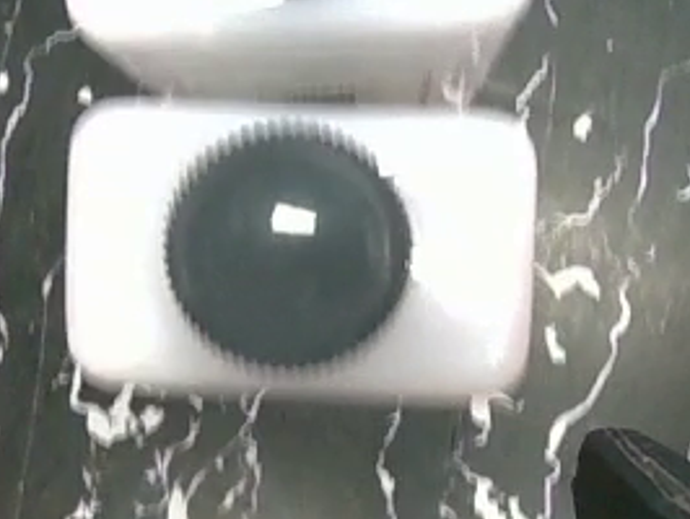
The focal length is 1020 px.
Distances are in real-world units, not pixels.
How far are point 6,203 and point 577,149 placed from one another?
7.09 inches

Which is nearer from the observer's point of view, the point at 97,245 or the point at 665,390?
the point at 97,245

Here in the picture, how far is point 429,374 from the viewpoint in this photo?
6.19 inches

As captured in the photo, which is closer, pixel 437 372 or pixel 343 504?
pixel 437 372

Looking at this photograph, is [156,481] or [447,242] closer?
[447,242]

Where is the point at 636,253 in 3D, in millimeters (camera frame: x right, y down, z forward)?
(91, -2, 319)

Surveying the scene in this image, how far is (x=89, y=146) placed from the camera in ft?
0.53

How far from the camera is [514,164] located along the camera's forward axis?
15.7cm

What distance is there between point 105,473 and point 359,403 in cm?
8.5

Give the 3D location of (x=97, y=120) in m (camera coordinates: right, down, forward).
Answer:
(-0.039, -0.022, 0.162)

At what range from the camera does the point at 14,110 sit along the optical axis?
32.5 centimetres

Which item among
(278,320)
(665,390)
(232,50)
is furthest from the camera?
(665,390)

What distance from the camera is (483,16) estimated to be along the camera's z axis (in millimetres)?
161

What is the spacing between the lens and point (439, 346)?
155 millimetres

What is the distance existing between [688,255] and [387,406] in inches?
4.12

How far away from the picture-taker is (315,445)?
322mm

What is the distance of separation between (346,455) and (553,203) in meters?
0.10

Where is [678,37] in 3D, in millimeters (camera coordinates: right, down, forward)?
(102, -68, 319)

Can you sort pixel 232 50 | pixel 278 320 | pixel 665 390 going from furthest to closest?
pixel 665 390 > pixel 232 50 > pixel 278 320

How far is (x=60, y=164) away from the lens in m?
0.32

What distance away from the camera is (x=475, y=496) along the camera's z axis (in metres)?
0.32

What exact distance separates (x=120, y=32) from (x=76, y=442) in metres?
0.19

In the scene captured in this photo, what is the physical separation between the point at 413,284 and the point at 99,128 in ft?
0.18
